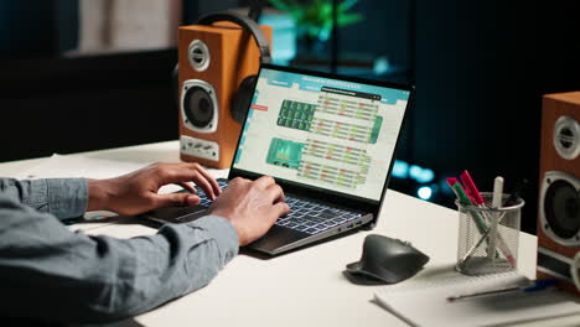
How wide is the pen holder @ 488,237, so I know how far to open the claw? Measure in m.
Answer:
Approximately 0.07 meters
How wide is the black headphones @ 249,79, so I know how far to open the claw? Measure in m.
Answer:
Approximately 0.16 meters
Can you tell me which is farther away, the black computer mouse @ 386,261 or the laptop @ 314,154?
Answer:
The laptop
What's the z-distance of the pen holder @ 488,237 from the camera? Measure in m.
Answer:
Approximately 1.56 meters
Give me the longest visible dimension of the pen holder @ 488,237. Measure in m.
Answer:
Approximately 0.10 meters
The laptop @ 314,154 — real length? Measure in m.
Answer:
Approximately 0.41 meters
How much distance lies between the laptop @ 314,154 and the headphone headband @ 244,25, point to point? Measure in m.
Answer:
Approximately 0.35 meters
